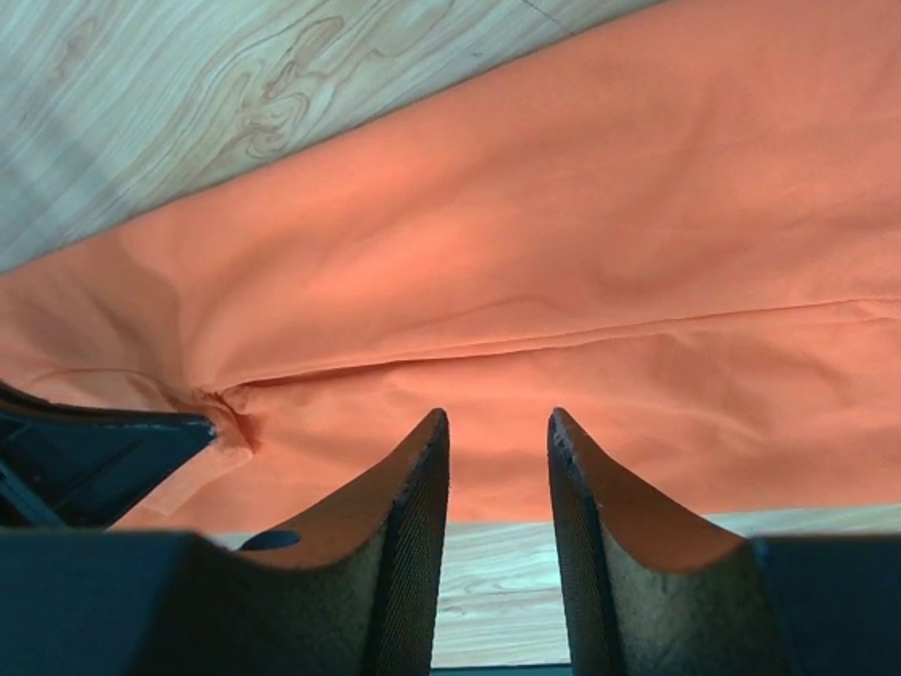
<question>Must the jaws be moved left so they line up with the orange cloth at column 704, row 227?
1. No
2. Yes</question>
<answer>1. No</answer>
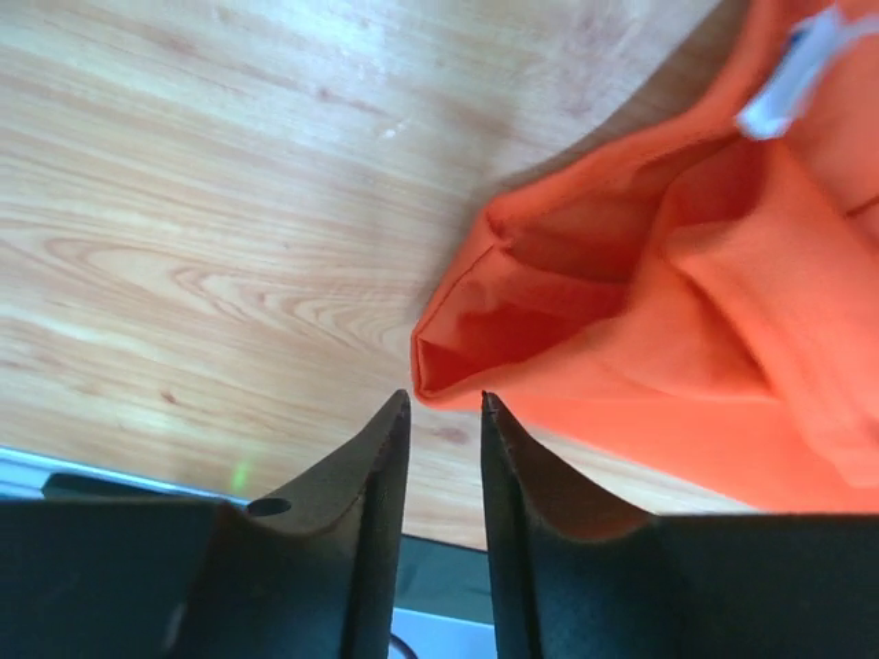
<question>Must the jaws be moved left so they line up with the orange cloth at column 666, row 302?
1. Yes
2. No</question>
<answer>2. No</answer>
